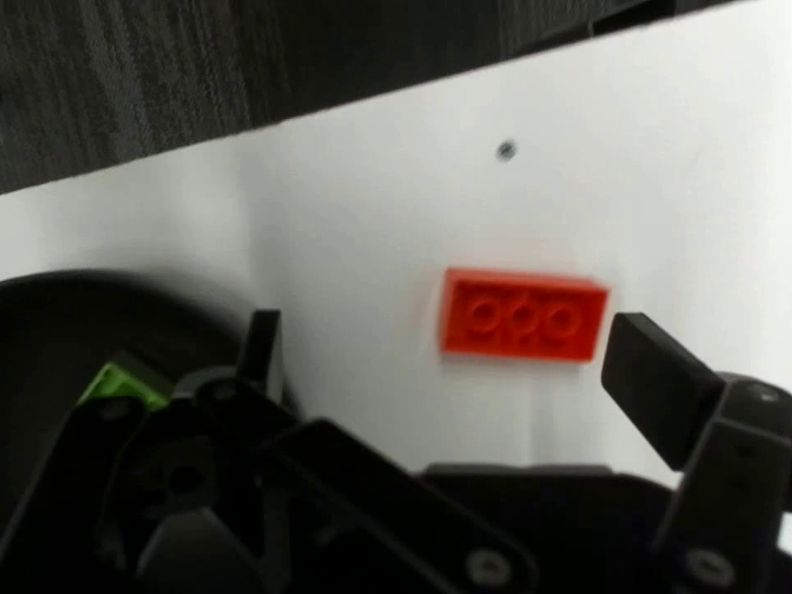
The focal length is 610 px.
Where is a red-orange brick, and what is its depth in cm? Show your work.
Pixel: (523, 318)
Edges: (439, 310), (602, 321)
Span in the image = sqrt((602 - 439)**2 + (321 - 310)**2) = 163 px
Actual span ~ 6.8 cm
Distance from the camera = focal length * actual span / span in the image = 610 * 6.8 / 163 = 25.4 cm
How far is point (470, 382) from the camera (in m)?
0.29
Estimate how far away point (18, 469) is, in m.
0.28
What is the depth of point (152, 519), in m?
0.11
